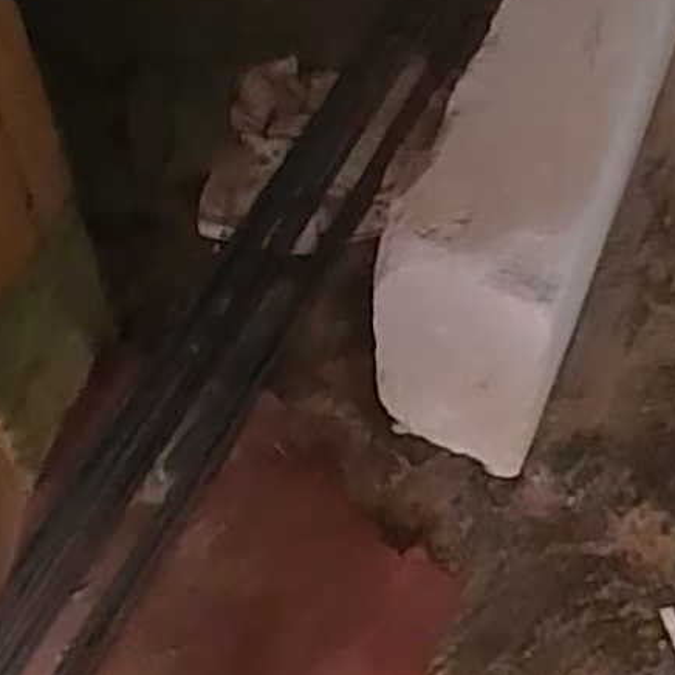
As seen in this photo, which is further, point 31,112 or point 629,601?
point 629,601

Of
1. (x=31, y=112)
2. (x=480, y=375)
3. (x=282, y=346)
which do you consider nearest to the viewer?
(x=31, y=112)

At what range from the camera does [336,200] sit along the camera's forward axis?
0.826 m

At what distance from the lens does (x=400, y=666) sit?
60.8cm

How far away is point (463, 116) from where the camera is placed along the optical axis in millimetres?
587

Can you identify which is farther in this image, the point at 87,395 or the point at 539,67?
the point at 87,395

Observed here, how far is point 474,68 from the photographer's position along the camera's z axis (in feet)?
2.010

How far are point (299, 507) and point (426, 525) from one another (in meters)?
0.081

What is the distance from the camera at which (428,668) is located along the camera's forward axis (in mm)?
608

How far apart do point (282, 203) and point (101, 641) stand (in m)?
0.373

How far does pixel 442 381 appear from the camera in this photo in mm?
603

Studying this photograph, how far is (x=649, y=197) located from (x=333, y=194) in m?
0.246

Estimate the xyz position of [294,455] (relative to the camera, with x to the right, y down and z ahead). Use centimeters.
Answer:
(-3.1, 7.9, 68.6)

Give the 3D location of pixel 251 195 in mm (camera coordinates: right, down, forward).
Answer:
(-71, -118, 805)

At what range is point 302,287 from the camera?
77.2 cm

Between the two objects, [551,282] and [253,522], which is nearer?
[551,282]

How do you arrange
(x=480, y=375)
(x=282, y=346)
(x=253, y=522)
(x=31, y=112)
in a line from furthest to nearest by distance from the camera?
(x=282, y=346) > (x=253, y=522) > (x=480, y=375) > (x=31, y=112)

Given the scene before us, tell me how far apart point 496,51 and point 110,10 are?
0.776 m

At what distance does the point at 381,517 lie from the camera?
2.185ft

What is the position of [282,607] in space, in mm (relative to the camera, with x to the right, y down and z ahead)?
(-36, 163, 626)

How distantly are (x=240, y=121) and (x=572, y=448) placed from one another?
1.216ft

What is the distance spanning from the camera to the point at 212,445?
0.680 m

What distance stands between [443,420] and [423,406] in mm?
15
